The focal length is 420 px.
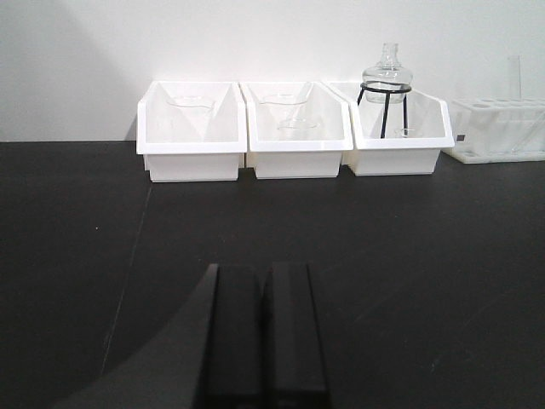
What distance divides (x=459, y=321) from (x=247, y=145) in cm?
36.6

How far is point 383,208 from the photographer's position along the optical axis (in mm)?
565

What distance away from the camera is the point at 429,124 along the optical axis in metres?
0.685

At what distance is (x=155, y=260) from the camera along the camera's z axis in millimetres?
440

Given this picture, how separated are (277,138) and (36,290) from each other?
1.466 feet

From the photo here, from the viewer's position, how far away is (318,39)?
30.53 inches

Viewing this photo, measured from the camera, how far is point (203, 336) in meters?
0.080

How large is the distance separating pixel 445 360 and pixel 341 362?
0.297 metres

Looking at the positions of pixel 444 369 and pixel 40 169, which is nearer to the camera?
pixel 444 369

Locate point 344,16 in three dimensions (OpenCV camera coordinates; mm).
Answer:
(148, -303, 762)

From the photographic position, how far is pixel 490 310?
38.0 cm

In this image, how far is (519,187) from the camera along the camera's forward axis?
637 millimetres

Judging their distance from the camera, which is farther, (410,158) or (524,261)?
(410,158)

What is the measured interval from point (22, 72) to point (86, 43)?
12.4 centimetres

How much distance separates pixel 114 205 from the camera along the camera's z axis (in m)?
0.555

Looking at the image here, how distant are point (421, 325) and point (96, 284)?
0.970 feet

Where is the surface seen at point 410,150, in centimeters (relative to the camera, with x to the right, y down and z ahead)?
(22.6, -5.3, 64.5)

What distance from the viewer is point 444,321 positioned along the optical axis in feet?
1.200

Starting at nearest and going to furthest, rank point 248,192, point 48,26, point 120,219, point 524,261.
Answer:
point 524,261 < point 120,219 < point 248,192 < point 48,26

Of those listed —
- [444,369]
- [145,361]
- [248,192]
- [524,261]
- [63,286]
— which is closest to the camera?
[145,361]

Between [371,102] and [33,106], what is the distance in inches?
23.38

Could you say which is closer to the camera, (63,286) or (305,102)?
(63,286)

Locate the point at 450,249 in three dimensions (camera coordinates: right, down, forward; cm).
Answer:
(21.1, 7.2, 47.5)
